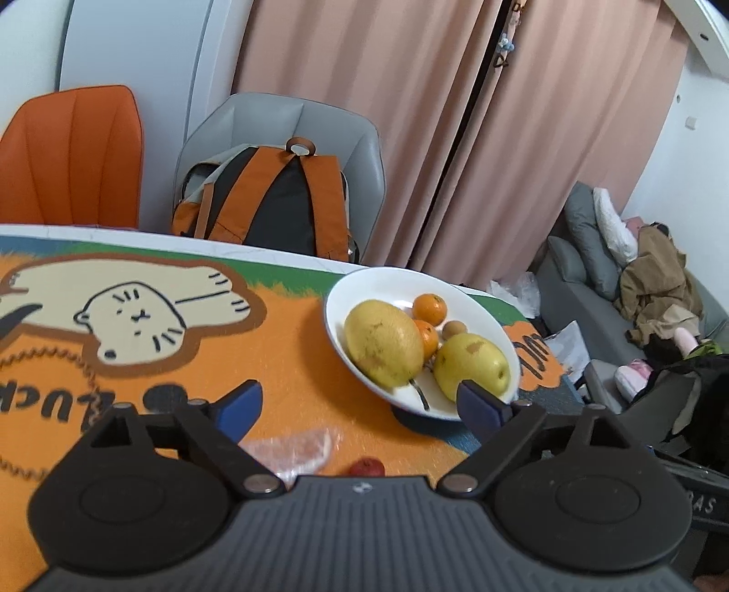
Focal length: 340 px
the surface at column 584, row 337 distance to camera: 143.3 cm
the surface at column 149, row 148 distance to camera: 75.0 cm
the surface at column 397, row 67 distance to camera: 112.3 cm
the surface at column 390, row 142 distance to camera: 133.8 cm
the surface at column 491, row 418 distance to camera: 10.6 cm
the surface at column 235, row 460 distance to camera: 6.6 cm
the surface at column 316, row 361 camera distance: 30.0 cm
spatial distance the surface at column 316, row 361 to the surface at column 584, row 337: 163.5 cm
